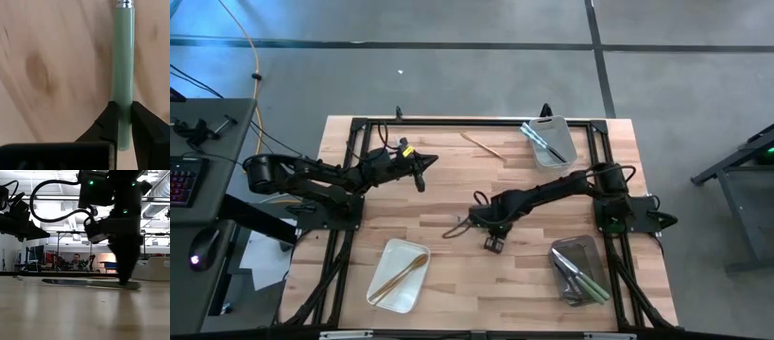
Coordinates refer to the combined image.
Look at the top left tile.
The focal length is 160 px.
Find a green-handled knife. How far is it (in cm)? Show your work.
Position in the image: (124, 57)
Endpoints: (112, 71), (133, 72)
Size in the image = √((133 - 112)² + (72 - 71)²) = 21 px
True size ≈ 1.1 cm
Depth = focal length × true size / size in the image = 160 × 1.1 / 21 = 8.4 cm
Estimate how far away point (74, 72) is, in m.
0.09
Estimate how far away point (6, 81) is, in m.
0.10
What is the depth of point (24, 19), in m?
0.08
